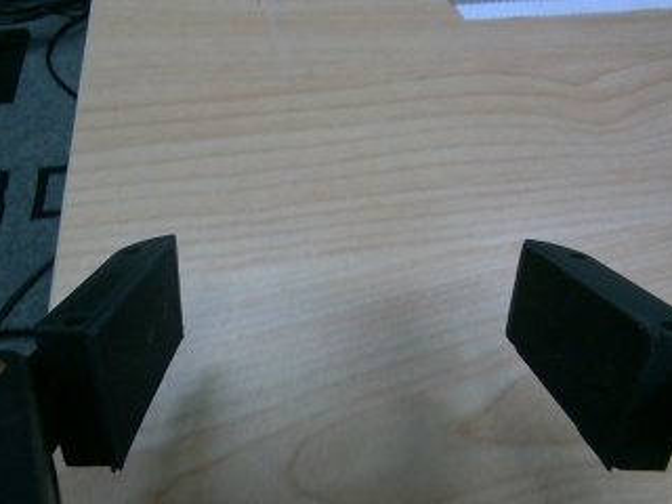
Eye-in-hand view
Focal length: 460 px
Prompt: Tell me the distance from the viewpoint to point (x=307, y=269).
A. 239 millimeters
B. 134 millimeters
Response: B

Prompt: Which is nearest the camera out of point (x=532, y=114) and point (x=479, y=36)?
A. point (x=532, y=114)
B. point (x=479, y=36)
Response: A

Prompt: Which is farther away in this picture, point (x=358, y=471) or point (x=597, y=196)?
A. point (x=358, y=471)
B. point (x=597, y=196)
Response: B

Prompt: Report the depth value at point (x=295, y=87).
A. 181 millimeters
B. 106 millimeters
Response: A

